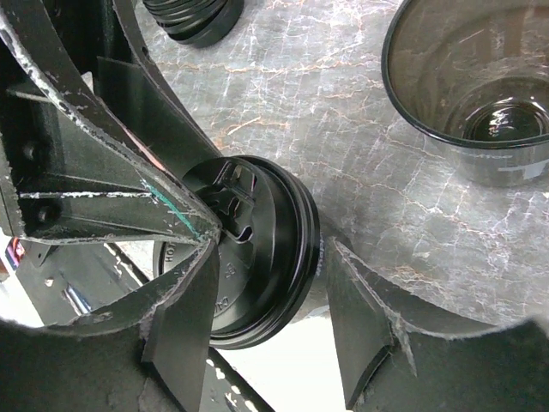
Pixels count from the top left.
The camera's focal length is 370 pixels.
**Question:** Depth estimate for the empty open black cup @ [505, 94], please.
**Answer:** about 21.0 centimetres

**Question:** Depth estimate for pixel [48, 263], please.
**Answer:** about 41.3 centimetres

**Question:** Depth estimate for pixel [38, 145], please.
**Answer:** about 14.4 centimetres

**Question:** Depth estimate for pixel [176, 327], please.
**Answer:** about 8.4 centimetres

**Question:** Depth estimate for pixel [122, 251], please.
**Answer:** about 36.2 centimetres

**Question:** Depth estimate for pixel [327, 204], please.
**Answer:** about 25.7 centimetres

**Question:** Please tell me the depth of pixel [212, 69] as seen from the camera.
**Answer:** about 35.6 centimetres

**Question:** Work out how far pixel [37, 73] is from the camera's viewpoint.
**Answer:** about 11.6 centimetres

